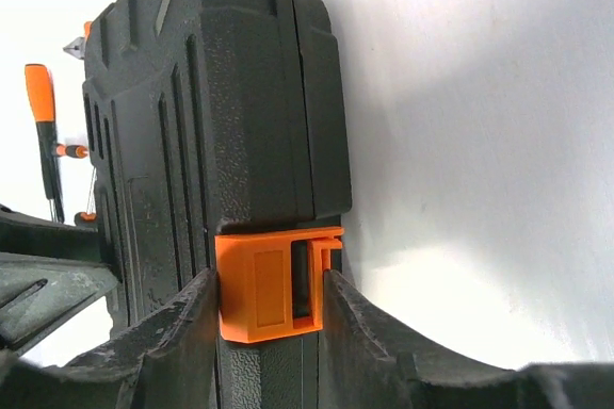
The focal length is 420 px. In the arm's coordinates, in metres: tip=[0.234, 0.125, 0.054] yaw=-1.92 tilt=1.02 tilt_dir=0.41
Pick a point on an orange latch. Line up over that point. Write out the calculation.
Orange latch: pixel (256, 289)
Where the gripper would land: (271, 275)
Gap right in the image ≈ 0.004 m
Gap up in the image ≈ -0.002 m
Image right, in the arm's axes = (cos(yaw), sin(yaw)) = (cos(-1.92), sin(-1.92)) = (-0.342, -0.940)
Image up, in the arm's axes = (-sin(yaw), cos(yaw)) = (0.940, -0.342)
Move = gap right * image right + gap up * image up = 0.004 * (-0.342, -0.940) + (-0.002) * (0.940, -0.342) = (-0.003, -0.003) m
Target = tip + move = (0.234, 0.125) + (-0.003, -0.003) = (0.231, 0.122) m
Distance to move = sqrt((-0.003)^2 + (-0.003)^2) = 0.004 m
Lined up before the move (within 0.02 m)? 0.004 < 0.02, so yes
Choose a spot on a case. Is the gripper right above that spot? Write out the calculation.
Case: pixel (241, 111)
Where the gripper would land: (271, 275)
Gap right in the image ≈ -0.006 m
Gap up in the image ≈ 0.056 m
Image right, in the arm's axes = (cos(yaw), sin(yaw)) = (cos(-1.92), sin(-1.92)) = (-0.342, -0.940)
Image up, in the arm's axes = (-sin(yaw), cos(yaw)) = (0.940, -0.342)
Move = gap right * image right + gap up * image up = -0.006 * (-0.342, -0.940) + 0.056 * (0.940, -0.342) = (0.055, -0.014) m
Target = tip + move = (0.234, 0.125) + (0.055, -0.014) = (0.289, 0.111) m
Distance to move = sqrt(0.055^2 + (-0.014)^2) = 0.057 m
Lined up (within 0.02 m)? 0.057 >= 0.02, so no
